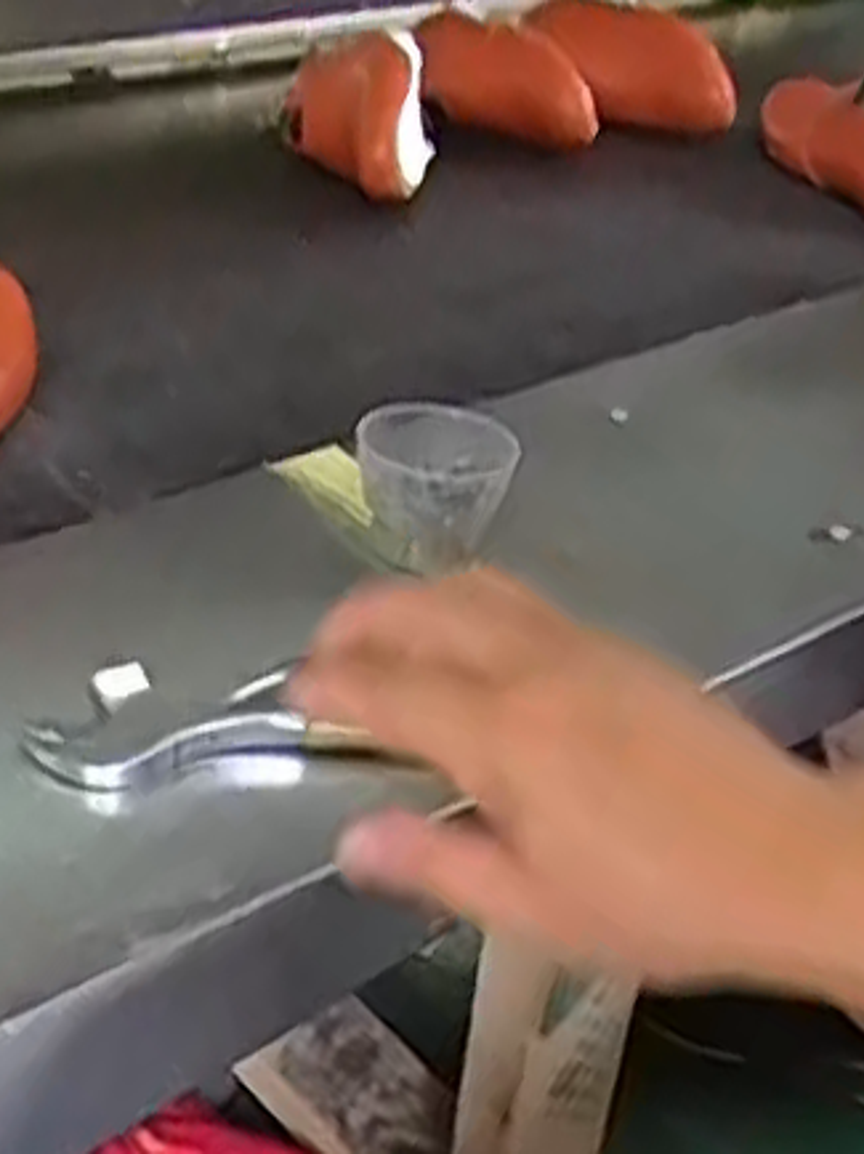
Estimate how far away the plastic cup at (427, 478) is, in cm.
62.2
